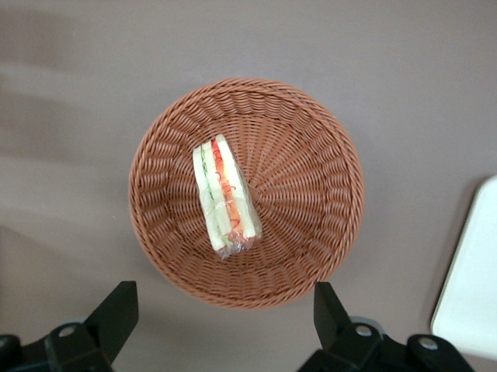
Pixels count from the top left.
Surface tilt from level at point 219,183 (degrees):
42 degrees
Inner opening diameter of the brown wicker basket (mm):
272 mm
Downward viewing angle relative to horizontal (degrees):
82 degrees
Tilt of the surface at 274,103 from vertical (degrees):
26 degrees
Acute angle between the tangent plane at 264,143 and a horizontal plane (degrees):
7 degrees
